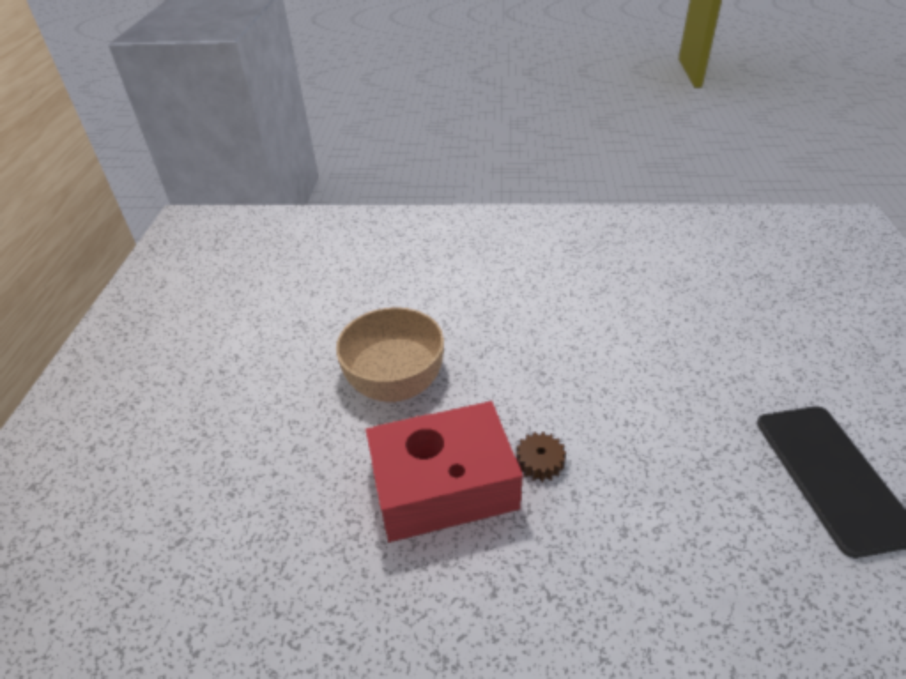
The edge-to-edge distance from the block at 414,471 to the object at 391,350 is 5.1 cm.
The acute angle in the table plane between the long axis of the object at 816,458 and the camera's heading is 7°.
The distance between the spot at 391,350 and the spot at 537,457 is 19.8 cm.
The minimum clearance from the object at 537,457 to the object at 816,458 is 18.1 cm.
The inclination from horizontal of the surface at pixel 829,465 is 0°.
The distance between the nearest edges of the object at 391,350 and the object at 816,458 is 29.5 cm.
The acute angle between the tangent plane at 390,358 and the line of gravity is 90°.
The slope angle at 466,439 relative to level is 0°.
